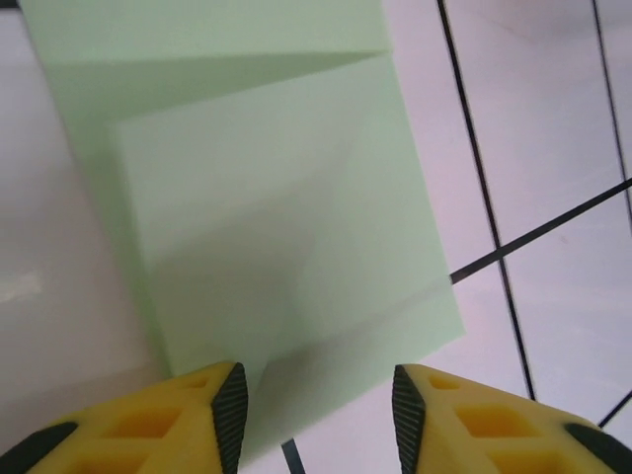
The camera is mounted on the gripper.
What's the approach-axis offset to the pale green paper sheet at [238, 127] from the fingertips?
3.5 centimeters
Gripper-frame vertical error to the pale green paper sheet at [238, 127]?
5.3 centimeters up
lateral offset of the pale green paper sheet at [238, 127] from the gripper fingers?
2.1 centimeters left
